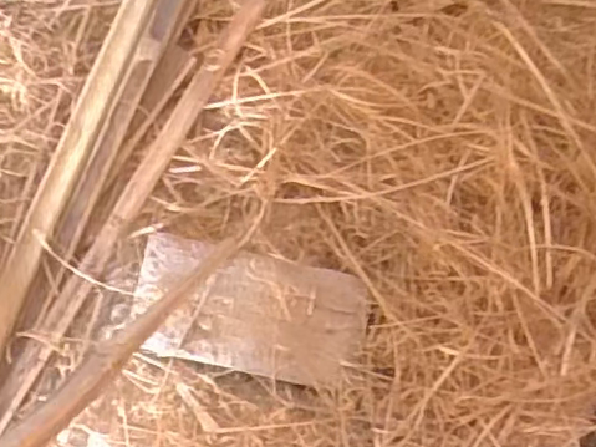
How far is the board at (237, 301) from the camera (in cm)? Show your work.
Endpoints: (134, 289), (363, 339)
Real size ≈ 21.1 cm
Apparent size = √((363 - 134)² + (339 - 289)²) = 234 px
Focal length ≈ 750 px
Distance = focal length × real size / apparent size = 750 × 21.1 / 234 = 67.6 cm
